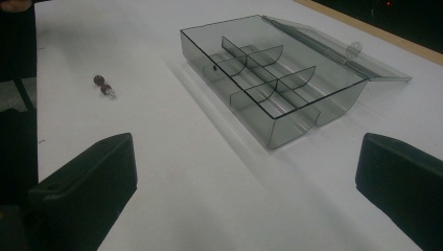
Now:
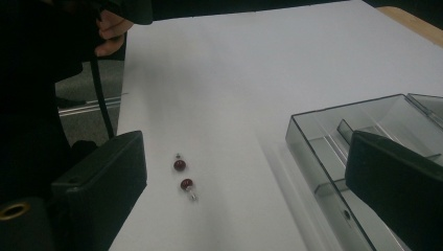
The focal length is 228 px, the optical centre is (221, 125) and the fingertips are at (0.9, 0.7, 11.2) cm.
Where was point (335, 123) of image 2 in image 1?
[219, 40]
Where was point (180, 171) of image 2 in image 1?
[100, 85]
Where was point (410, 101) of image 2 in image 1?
[266, 21]
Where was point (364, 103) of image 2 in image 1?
[232, 21]
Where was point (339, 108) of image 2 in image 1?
[215, 24]
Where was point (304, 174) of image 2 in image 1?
[199, 72]
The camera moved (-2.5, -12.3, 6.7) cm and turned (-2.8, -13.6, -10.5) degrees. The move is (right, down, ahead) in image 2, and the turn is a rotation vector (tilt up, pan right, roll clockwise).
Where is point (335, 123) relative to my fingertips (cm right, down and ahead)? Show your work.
Same point in image 1: (219, 40)
Lens distortion: small
With the camera's turn undone = (219, 40) rotated by (2.8, 13.6, 10.5) degrees = (292, 30)
Disparity in y = 30 - 123 = -93 px
Pixels from centre = 30 - 125 = -95 px
Depth = (focal length * move down - pixels from centre * move ahead) / disparity = (228 * (-12.3) - (-95) * 6.7) / (-93) = (-2804.4 - (-636.5)) / (-93) = -2167.9 / (-93) = 23.3 cm
Right of the camera ~ 11.9 cm
Down from the camera ~ -0.1 cm
Offset = (right, down, depth) - fingertips = (11.9, -0.1, 23.3) - (0.9, 0.7, 11.2) = (11.0, -0.8, 12.1) cm
Between the fingers? no
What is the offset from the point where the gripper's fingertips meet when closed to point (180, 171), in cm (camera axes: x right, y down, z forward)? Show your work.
Same point in image 1: (100, 85)
Lens distortion: small
With the camera's turn undone = (100, 85) rotated by (2.8, 13.6, 10.5) degrees = (171, 62)
Disparity in y = 62 - 171 = -109 px
Pixels from centre = 62 - 125 = -63 px
Depth = (focal length * move down - pixels from centre * move ahead) / disparity = (228 * (-12.3) - (-63) * 6.7) / (-109) = (-2804.4 - (-422.1)) / (-109) = -2382.3 / (-109) = 21.9 cm
Right of the camera = (x - centre x) * depth / focal length = (180 - 221) * 21.9 / 228 = -3.9 cm
Down from the camera = (y - centre y) * depth / focal length = (171 - 125) * 21.9 / 228 = 4.4 cm
Offset = (right, down, depth) - fingertips = (-3.9, 4.4, 21.9) - (0.9, 0.7, 11.2) = (-4.8, 3.7, 10.7) cm
Between the fingers? no
